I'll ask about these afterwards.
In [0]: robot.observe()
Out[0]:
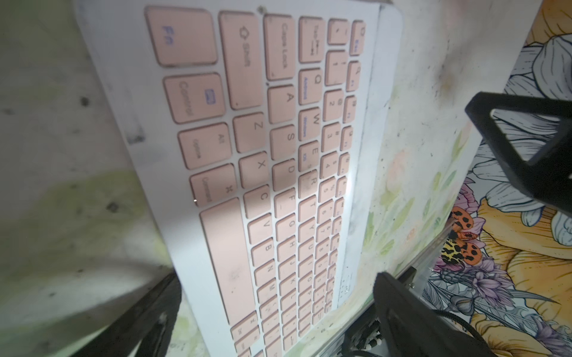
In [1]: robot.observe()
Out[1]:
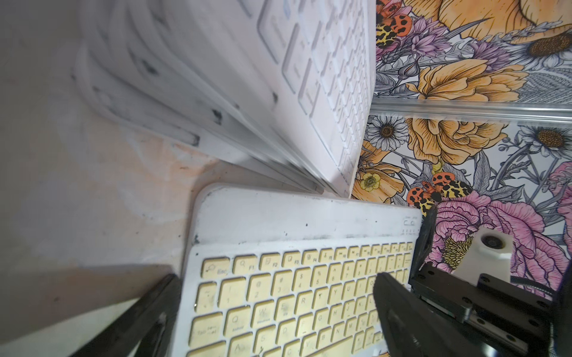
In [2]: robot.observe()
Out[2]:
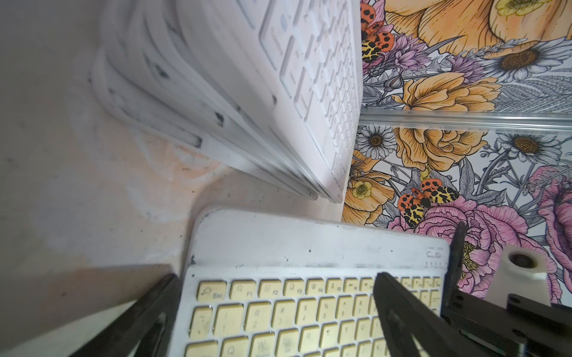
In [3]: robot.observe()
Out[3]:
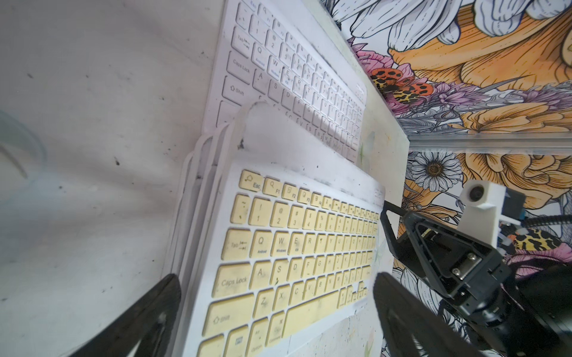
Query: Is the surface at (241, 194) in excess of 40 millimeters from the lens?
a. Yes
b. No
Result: a.
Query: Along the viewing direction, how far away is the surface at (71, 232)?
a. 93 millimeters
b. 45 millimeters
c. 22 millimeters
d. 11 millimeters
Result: a.
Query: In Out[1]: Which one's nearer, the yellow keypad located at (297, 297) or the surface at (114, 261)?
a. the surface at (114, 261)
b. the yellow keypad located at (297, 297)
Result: a.
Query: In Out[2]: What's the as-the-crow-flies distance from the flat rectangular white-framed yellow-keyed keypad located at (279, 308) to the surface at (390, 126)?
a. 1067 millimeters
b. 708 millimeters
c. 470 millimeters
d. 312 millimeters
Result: b.
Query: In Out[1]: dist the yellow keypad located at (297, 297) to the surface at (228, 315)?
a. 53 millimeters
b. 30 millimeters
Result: a.
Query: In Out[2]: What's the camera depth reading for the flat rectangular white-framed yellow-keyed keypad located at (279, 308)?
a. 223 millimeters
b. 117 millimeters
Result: b.
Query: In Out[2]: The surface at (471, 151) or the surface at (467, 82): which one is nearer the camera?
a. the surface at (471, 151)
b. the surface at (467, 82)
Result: b.
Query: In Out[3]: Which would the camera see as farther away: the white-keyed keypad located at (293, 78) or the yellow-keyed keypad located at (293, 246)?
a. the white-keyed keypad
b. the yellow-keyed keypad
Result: a.
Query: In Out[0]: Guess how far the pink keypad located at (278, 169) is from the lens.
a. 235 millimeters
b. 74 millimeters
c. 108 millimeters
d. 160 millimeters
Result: c.
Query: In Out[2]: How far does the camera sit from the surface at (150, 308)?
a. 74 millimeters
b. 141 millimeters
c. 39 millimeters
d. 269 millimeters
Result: a.
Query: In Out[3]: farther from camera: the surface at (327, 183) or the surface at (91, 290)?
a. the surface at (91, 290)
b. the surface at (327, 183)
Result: b.
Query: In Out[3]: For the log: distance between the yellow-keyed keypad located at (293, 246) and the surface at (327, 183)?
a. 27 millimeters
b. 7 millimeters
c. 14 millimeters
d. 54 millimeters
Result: d.
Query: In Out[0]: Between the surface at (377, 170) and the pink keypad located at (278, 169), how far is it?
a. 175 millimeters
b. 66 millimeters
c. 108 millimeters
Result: c.
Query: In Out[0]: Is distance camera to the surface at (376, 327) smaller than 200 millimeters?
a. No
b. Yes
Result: a.
